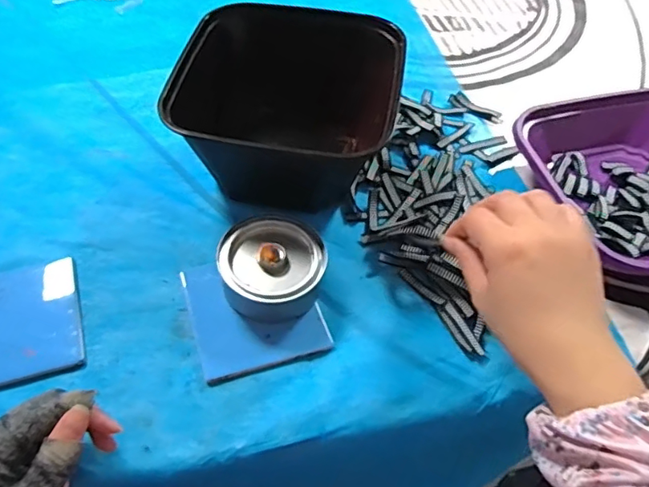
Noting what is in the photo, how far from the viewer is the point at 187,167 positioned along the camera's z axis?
535 mm

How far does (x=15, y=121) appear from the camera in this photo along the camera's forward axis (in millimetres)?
589

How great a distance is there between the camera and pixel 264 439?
0.372 m

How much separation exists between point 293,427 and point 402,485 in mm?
119

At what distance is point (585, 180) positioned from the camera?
53.5 centimetres

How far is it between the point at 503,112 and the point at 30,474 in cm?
56.0

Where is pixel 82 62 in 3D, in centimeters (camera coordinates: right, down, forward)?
(-31.4, -23.2, 65.2)

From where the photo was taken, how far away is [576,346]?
13.14 inches

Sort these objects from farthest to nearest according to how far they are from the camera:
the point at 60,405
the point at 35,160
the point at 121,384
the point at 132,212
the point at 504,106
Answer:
the point at 504,106, the point at 35,160, the point at 132,212, the point at 121,384, the point at 60,405

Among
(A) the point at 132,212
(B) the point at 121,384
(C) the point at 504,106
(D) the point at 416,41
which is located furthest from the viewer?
(D) the point at 416,41

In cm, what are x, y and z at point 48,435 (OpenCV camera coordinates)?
(-17.5, 12.1, 30.7)

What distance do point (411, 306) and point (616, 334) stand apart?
16.1cm

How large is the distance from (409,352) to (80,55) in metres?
0.564

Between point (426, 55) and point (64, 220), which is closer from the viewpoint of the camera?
point (64, 220)

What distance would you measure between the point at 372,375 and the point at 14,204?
395 millimetres

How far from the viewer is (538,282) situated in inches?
13.54

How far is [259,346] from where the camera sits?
16.11 inches

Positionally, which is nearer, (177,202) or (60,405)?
(60,405)

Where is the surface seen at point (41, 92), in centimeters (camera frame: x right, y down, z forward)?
(-35.0, -18.5, 61.5)

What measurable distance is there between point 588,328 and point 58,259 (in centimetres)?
42.2

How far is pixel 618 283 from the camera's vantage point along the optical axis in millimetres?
480

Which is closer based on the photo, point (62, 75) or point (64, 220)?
point (64, 220)

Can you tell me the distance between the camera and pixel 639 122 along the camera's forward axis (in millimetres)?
576
